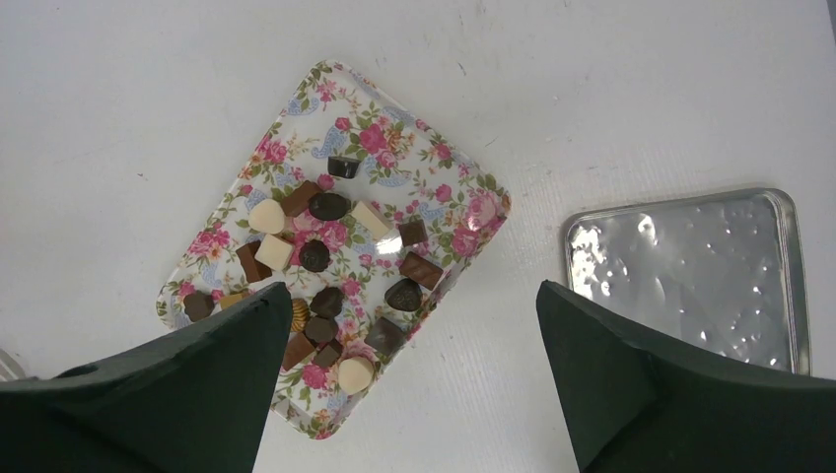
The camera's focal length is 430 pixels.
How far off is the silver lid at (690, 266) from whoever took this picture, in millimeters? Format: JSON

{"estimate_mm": 367}

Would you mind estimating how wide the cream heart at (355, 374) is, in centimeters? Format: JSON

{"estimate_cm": 3.7}

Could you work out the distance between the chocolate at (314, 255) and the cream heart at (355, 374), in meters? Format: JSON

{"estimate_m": 0.113}

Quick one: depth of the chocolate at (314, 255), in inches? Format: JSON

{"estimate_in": 14.9}

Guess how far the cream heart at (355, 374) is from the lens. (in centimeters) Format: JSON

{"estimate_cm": 38.3}

